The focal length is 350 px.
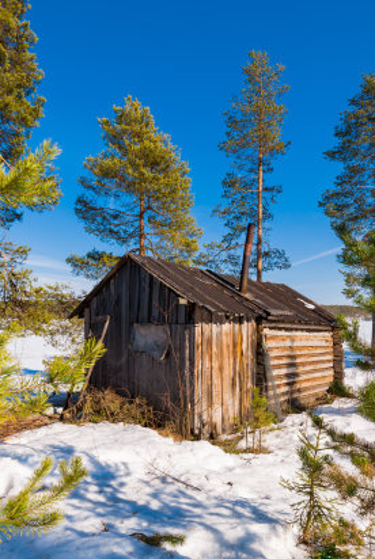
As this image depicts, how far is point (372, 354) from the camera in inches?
120

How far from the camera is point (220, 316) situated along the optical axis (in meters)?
8.42

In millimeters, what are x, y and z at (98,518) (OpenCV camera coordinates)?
(-1005, 2715, 3670)

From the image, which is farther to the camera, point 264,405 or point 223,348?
point 223,348

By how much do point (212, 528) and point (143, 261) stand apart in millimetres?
6718

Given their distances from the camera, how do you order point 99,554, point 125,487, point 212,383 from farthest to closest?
point 212,383, point 125,487, point 99,554

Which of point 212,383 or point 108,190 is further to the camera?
point 108,190

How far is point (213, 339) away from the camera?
823 centimetres

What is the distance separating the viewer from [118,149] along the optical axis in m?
17.1

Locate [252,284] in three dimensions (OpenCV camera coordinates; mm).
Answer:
(2480, 263, 13686)

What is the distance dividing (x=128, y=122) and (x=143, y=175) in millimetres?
2933

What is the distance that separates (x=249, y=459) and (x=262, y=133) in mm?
16963

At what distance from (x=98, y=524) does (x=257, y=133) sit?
19.1 m

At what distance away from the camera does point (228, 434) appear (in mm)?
8245

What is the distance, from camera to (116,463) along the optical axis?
5312mm

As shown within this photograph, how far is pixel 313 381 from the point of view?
1225cm

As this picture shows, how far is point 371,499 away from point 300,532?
1.49 m

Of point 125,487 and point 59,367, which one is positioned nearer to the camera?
point 59,367

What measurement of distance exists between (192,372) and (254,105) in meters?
16.0

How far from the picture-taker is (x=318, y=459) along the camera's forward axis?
3614 mm

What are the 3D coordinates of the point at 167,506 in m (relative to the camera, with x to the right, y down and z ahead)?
(-0.25, 2.86, 4.10)

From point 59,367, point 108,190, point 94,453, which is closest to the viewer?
point 59,367

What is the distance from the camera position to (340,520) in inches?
133
